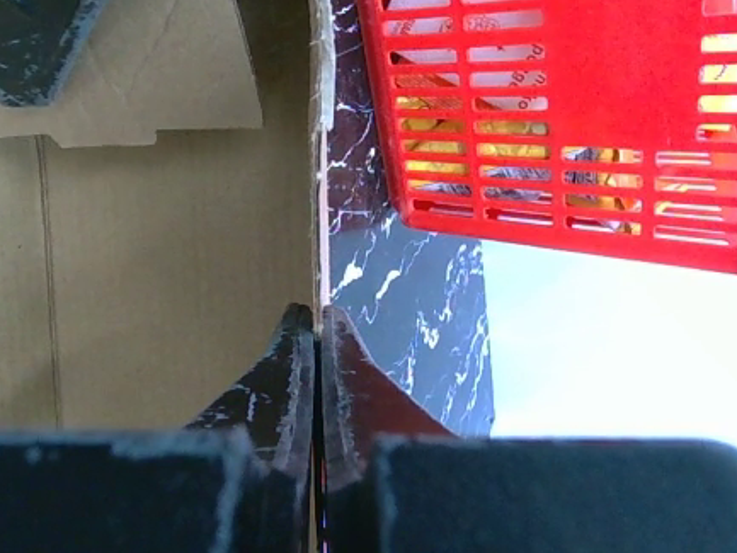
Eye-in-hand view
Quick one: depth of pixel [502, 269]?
77.0 cm
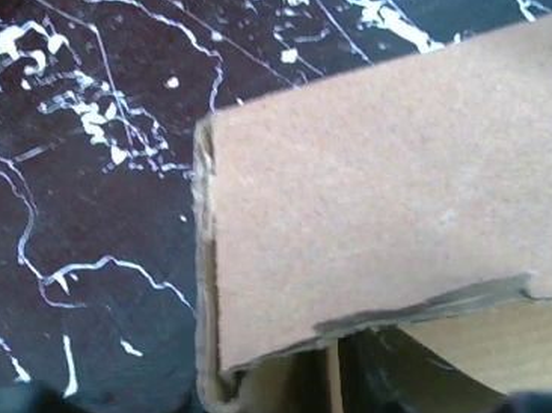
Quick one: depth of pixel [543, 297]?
6.4 cm
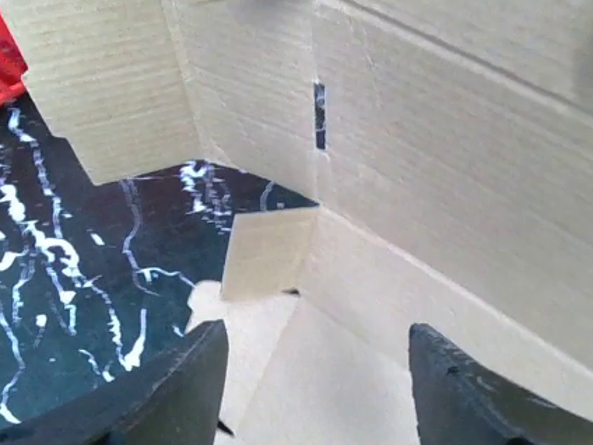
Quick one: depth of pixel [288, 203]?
33.9 cm
